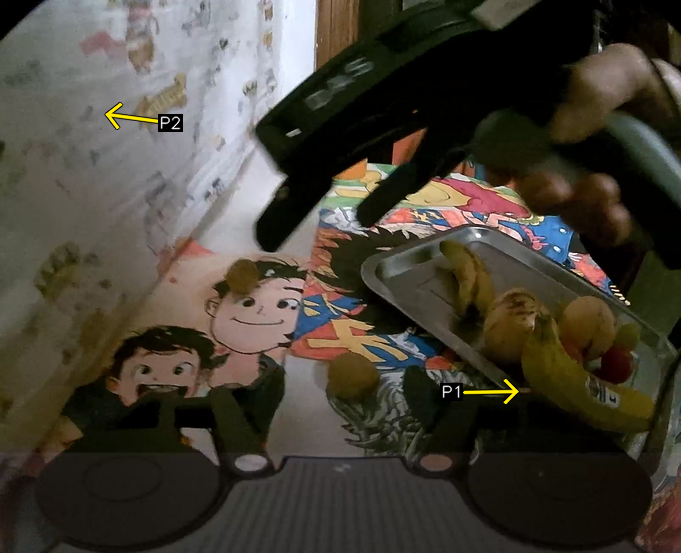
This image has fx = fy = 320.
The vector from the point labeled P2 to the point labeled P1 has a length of twenty-nine centimetres.
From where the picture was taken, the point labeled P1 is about sixteen centimetres away.
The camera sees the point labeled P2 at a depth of twelve centimetres.
